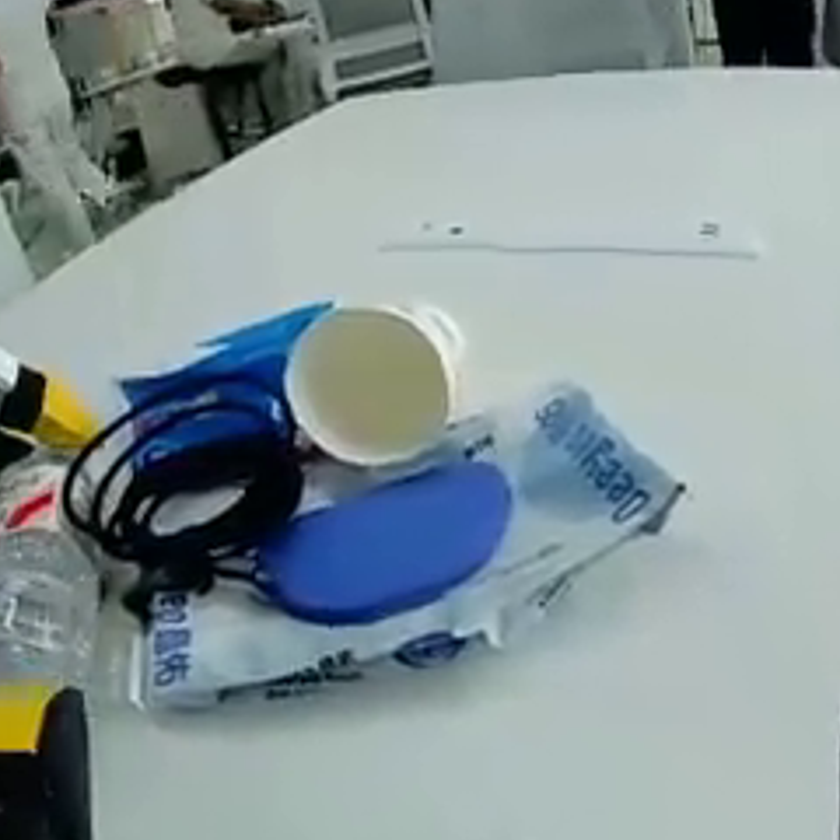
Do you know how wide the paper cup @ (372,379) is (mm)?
I'd put it at 78 mm.
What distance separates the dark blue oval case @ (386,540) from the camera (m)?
Maybe 0.307 m.
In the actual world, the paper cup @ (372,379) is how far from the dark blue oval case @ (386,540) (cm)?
Around 7.3 cm.
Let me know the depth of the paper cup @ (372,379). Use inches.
Somewhere near 13.1 in.
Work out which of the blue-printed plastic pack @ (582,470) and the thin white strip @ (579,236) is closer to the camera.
That would be the blue-printed plastic pack.
